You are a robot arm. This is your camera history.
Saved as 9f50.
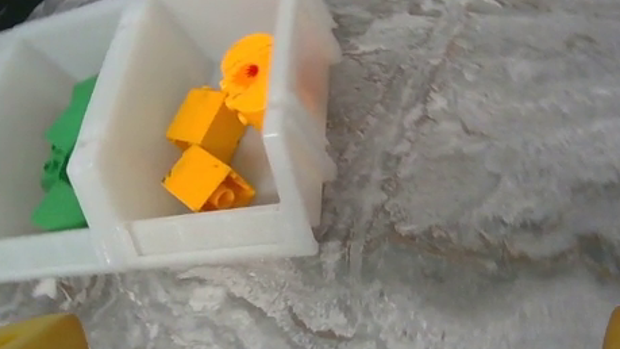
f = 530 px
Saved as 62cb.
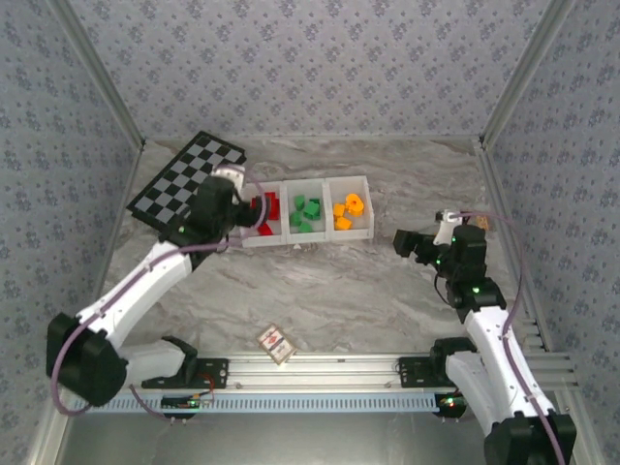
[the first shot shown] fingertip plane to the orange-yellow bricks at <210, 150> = 22.6 cm
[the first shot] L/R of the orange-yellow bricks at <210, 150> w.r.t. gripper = left
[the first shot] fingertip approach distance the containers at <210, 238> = 15.7 cm
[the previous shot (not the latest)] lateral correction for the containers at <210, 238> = 6.8 cm to the left
